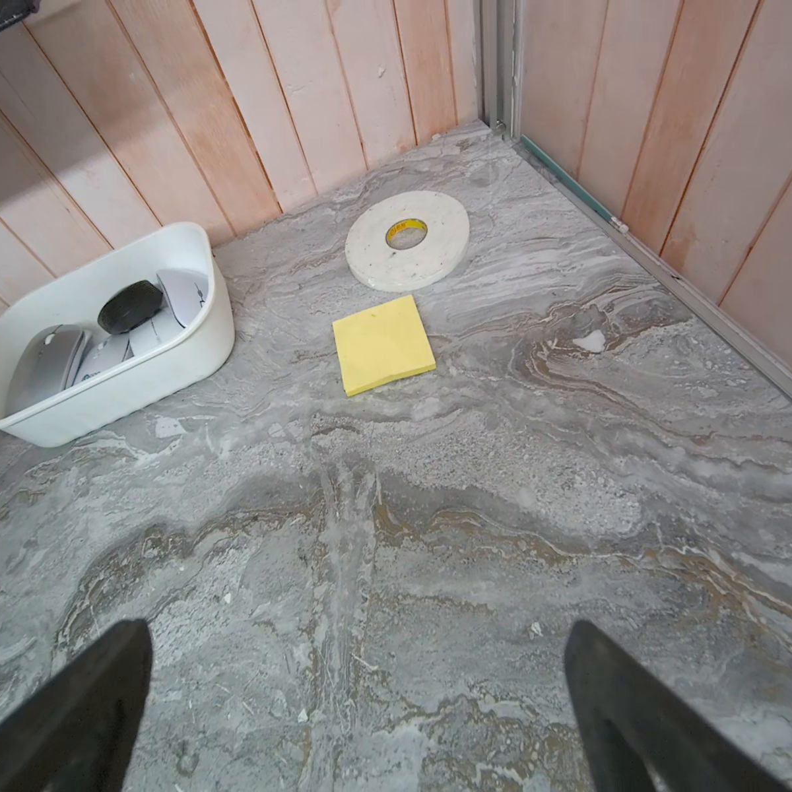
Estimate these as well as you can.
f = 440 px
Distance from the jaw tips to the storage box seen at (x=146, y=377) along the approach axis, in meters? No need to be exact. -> 0.30
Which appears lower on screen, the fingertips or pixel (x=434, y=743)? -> pixel (x=434, y=743)
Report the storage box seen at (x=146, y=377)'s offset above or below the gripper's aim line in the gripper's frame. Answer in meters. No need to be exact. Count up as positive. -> -0.08
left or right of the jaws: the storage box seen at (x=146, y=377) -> left
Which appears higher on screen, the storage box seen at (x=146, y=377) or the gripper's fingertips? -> the storage box seen at (x=146, y=377)
